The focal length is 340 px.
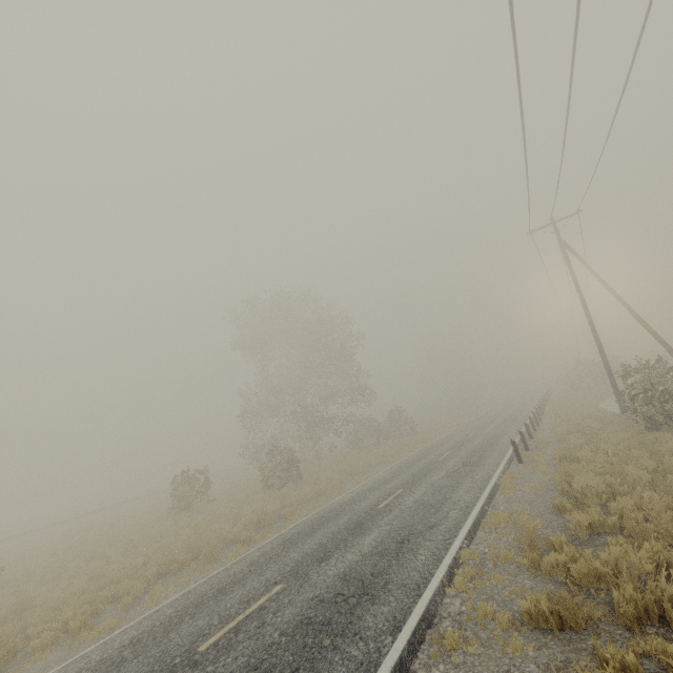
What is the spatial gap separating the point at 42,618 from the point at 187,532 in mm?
6707

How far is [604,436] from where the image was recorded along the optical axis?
1519cm

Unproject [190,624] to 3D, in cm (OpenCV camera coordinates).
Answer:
(-318, 627, 734)

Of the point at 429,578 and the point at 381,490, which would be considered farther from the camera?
the point at 381,490

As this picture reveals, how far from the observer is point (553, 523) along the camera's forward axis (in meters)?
8.30

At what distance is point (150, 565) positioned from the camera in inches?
505

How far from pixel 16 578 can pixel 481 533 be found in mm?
22359

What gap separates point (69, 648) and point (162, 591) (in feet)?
7.88

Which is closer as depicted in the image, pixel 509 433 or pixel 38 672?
pixel 38 672

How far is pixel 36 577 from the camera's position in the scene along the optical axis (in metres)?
15.0

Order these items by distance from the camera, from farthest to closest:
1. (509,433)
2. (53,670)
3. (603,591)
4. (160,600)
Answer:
(509,433)
(160,600)
(53,670)
(603,591)

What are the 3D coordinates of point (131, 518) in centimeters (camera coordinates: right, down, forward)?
(-1596, 1424, 2627)

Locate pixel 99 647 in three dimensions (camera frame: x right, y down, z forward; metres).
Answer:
(-5.34, 6.99, 7.57)

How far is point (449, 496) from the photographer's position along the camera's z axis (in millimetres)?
11742

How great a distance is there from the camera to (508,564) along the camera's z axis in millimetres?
7000

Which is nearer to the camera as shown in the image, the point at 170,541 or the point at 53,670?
the point at 53,670

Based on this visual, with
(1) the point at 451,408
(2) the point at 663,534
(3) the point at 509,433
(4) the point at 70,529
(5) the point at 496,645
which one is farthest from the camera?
(1) the point at 451,408

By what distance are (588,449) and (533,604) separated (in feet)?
33.8

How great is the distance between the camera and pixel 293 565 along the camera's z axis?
9094 millimetres

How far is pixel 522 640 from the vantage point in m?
4.88

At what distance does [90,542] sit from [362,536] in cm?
2006

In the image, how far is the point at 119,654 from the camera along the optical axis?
6.91 m
